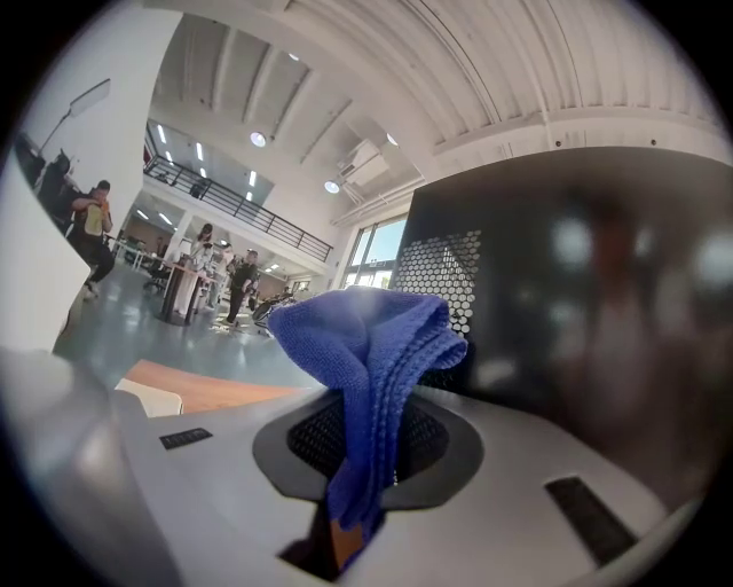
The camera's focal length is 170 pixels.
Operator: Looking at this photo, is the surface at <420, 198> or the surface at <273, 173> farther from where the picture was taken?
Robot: surface at <273, 173>
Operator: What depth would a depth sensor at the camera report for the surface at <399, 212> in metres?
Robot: 5.28
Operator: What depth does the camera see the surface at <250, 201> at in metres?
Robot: 4.83
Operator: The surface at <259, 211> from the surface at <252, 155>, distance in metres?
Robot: 2.07
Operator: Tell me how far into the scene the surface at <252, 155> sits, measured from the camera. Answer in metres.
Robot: 4.28
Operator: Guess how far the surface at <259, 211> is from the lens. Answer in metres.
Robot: 5.05
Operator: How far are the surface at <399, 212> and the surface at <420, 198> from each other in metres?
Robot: 5.83
